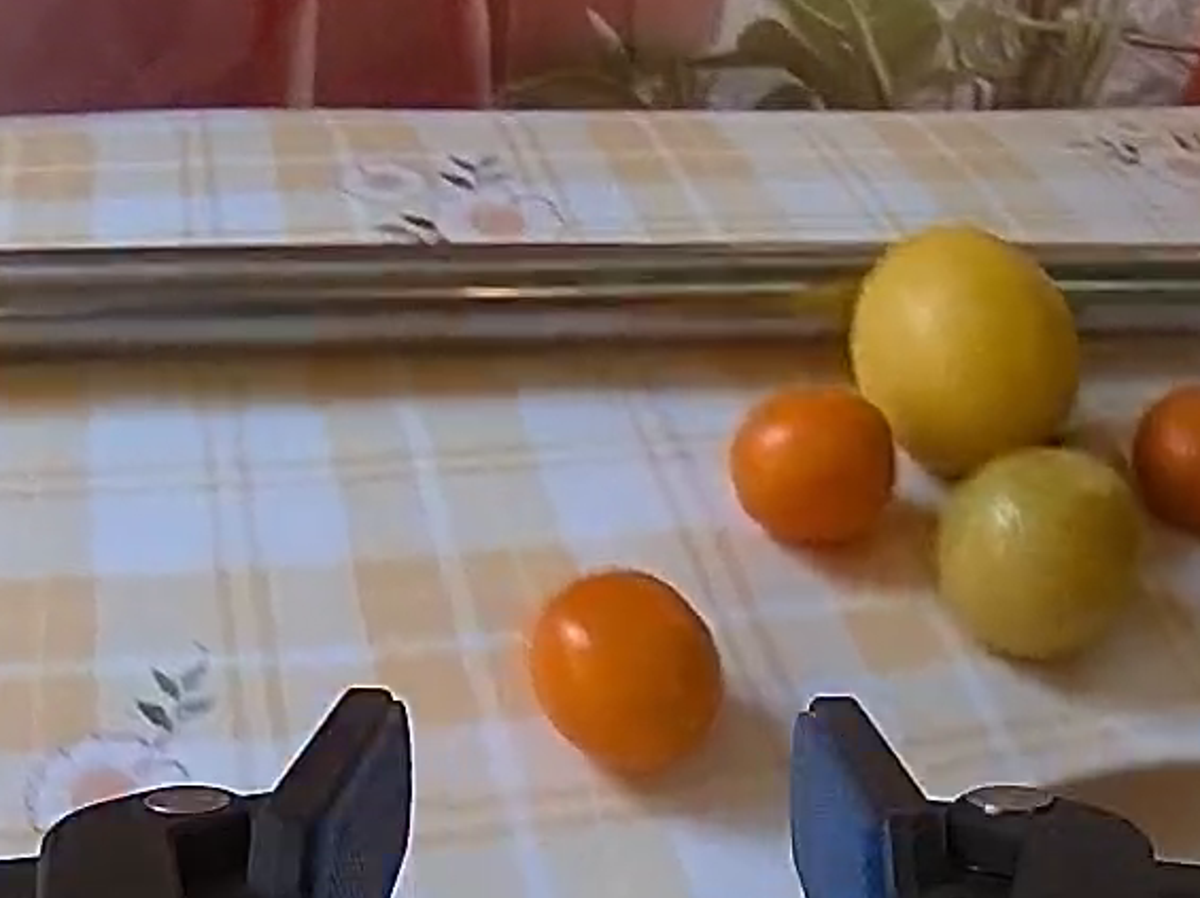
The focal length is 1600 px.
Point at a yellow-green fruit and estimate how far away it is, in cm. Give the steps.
Pixel: (1039, 542)
Endpoints: (1040, 449), (1040, 659)
Size in pixels = 659 - 449 = 210 px
Physical size ≈ 4.6 cm
Distance = focal length × physical size / size in pixels = 1600 × 4.6 / 210 = 35.0 cm
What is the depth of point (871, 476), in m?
0.359
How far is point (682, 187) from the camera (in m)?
0.505
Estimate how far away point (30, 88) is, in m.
0.796
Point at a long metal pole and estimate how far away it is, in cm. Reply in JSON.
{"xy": [366, 291], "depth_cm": 39.5}
